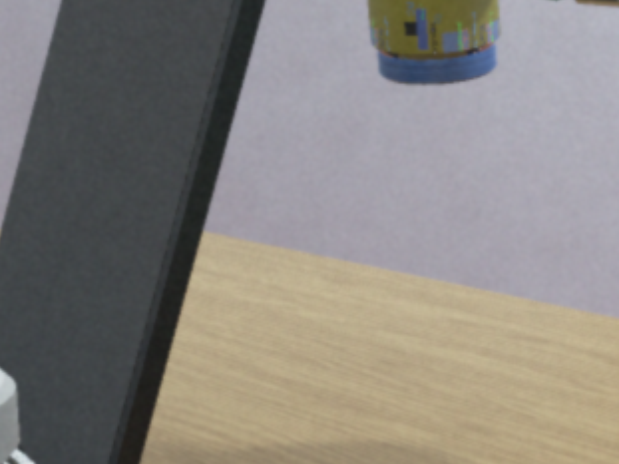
> Tell me how far into the scene the spot at (40, 206) sits, measured from the camera.
78.6 cm
> Pick the nearer of the spot at (562, 339) and the spot at (108, 190).
the spot at (108, 190)
> Quick one: depth of the spot at (68, 2)?
84.9 cm
